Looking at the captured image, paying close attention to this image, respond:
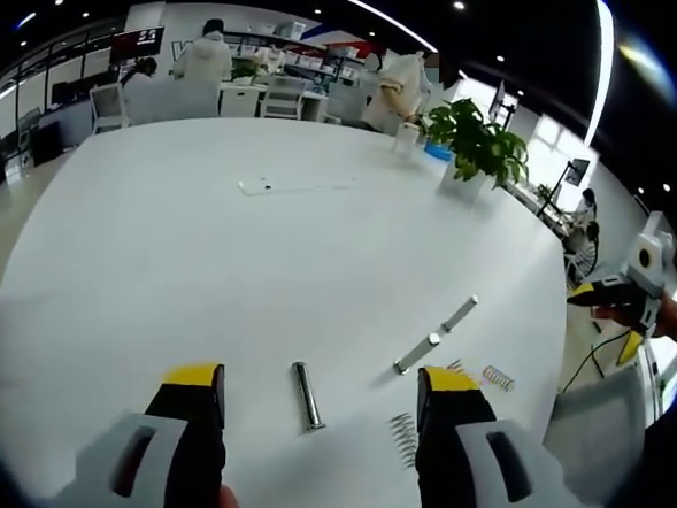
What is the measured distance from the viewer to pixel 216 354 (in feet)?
0.564

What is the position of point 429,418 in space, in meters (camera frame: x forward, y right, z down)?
(0.069, 0.034, 0.059)

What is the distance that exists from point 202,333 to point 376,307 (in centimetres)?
18.4

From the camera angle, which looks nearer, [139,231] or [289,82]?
[139,231]

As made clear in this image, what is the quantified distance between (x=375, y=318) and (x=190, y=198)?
31.7cm

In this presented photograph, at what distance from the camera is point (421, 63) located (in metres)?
1.129

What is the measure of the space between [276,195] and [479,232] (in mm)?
510

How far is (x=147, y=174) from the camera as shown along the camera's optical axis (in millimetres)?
336

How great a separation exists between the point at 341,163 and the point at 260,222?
14.24 inches

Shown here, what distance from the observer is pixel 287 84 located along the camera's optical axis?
229.7cm

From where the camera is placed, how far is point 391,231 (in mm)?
407

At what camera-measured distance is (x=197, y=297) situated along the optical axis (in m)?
0.206

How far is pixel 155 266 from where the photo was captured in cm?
21.2

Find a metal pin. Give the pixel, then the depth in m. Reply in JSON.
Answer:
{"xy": [305, 393], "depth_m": 0.168}

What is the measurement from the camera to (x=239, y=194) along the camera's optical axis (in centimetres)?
36.2

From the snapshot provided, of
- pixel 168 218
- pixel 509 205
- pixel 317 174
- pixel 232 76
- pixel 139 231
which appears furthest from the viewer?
pixel 232 76

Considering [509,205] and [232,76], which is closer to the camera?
[509,205]

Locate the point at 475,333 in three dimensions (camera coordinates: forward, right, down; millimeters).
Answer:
(280, 187, 107)
